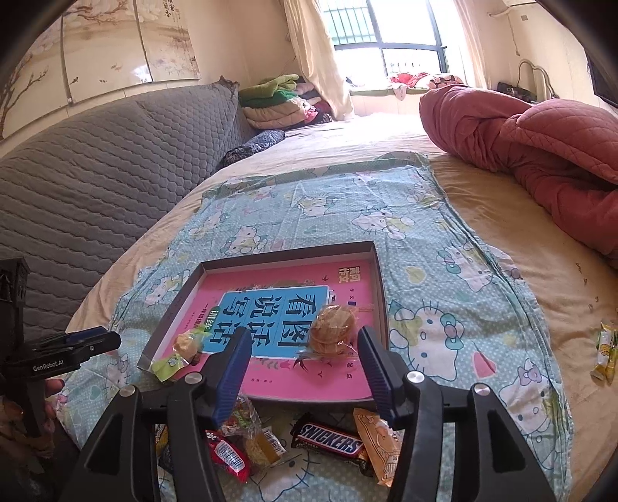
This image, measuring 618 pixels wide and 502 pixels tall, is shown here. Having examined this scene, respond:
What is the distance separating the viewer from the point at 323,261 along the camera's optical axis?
36.3 centimetres

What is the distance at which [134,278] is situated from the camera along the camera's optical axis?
1.558 ft

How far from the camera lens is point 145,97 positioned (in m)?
0.701

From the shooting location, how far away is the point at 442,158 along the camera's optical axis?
61.9cm

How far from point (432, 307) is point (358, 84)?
124.82 inches

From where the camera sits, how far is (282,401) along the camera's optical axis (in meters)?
0.182

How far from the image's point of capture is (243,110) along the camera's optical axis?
1.522 meters

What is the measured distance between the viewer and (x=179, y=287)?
0.413 meters

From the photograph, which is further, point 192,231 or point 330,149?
point 330,149

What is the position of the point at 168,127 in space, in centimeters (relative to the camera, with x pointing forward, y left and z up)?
(83.6, 65.4, 68.2)

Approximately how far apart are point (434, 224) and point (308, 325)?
298 millimetres

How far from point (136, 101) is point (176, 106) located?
0.258 m

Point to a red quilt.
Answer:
(540,154)

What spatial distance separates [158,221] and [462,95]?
3.597 feet

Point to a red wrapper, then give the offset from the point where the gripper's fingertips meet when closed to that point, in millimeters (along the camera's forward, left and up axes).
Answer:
(229, 455), offset (20, 67, -123)

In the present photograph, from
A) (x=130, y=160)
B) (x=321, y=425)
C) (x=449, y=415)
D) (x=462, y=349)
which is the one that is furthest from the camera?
(x=130, y=160)

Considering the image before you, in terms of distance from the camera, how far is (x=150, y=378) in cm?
25.3

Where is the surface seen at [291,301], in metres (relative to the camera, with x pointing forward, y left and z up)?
(0.318, 0.020, -0.042)

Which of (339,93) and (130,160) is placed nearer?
(130,160)

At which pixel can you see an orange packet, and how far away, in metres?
(380, 440), 0.143 metres
